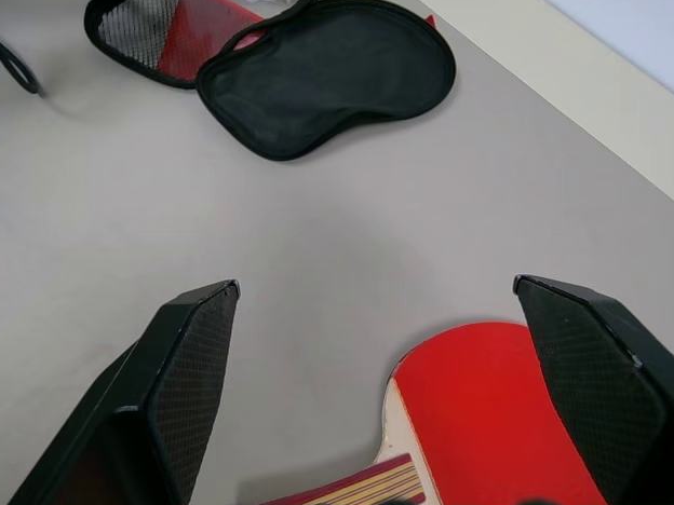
In the real scene, pixel column 401, row 480 and pixel column 325, row 36 are separated by 37.2 cm, point to point.
The camera sees pixel column 417, row 17 at a depth of 43.2 cm.
The photo places pixel column 325, row 36 at a depth of 40.1 cm.
Of pixel column 533, row 324 and pixel column 248, row 103, the camera is closer to pixel column 533, row 324.
Pixel column 382, row 464 is at a depth of 20.8 cm.
The segment joining pixel column 433, row 467 and pixel column 417, row 17 has a length of 41.1 cm.
